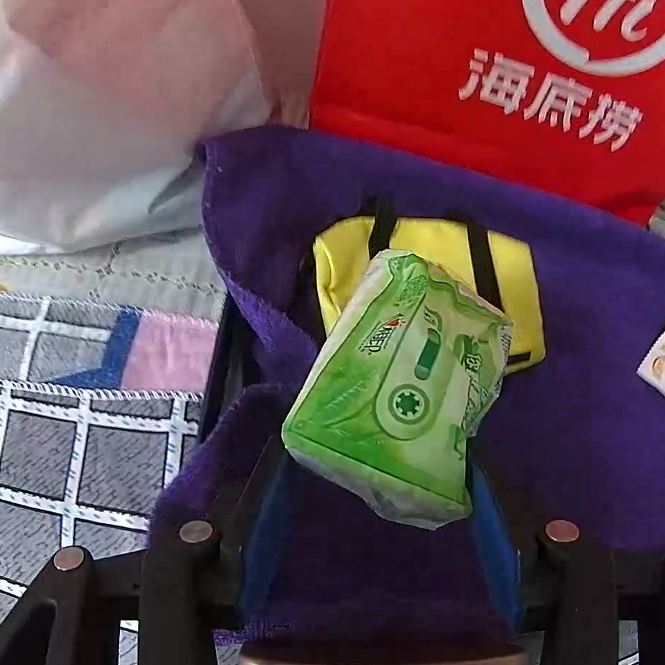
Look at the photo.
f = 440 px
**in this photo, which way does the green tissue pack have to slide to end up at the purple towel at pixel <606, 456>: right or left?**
Right.

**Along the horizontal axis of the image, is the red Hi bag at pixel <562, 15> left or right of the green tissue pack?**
Right.

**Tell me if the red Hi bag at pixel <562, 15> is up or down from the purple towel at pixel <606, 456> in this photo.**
Up.

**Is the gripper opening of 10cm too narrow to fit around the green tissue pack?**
No.

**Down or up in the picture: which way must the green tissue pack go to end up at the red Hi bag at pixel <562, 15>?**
Up.

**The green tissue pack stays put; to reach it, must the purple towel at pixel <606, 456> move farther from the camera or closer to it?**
Closer.

